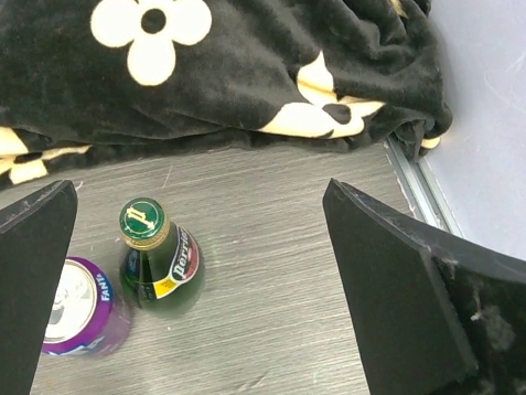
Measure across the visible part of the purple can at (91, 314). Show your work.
Real size: about 5.4 cm
Edge pixels: (81, 353), (103, 273)
Size in the image = sqrt((103 - 81)^2 + (353 - 273)^2) = 83 px
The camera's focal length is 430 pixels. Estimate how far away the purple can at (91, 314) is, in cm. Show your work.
Distance from the camera = focal length * real size / size in the image = 430 * 5.4 / 83 = 28.0 cm
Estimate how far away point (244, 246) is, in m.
0.418
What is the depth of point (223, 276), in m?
0.405
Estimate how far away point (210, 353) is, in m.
0.373
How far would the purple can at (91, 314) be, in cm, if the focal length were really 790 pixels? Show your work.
Distance from the camera = focal length * real size / size in the image = 790 * 5.4 / 83 = 51.4 cm
